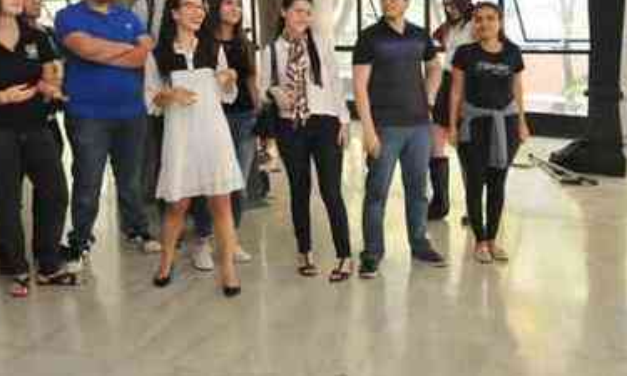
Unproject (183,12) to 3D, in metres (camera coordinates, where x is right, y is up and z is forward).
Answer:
(-0.59, 0.80, 3.49)

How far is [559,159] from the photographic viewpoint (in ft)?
21.5

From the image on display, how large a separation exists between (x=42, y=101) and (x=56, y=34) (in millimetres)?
474

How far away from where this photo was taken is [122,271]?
4.19m

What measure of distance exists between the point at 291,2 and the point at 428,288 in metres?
1.55

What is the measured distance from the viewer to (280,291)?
3794 millimetres

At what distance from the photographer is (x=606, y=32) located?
21.2 ft

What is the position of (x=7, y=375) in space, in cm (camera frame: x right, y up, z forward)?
(-115, -70, 299)

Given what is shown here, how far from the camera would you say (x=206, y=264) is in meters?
4.14

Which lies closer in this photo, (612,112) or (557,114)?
(612,112)

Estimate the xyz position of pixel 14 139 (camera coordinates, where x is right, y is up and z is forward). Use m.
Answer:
(-1.42, 0.23, 3.70)

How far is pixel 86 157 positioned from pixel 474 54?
2.10 meters

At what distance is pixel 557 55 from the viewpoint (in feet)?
29.1

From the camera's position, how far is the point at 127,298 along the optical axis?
3.78m

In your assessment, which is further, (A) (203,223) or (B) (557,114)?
(B) (557,114)

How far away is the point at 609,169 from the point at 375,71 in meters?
3.45

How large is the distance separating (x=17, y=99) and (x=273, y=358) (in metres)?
1.70

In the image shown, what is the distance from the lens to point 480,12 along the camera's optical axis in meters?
3.93

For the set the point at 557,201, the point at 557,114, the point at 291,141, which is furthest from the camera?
the point at 557,114

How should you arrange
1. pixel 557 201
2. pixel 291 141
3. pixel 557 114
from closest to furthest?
pixel 291 141 → pixel 557 201 → pixel 557 114

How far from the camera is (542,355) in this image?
9.84ft

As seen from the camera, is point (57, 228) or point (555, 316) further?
point (57, 228)

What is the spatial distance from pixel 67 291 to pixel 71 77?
1102mm
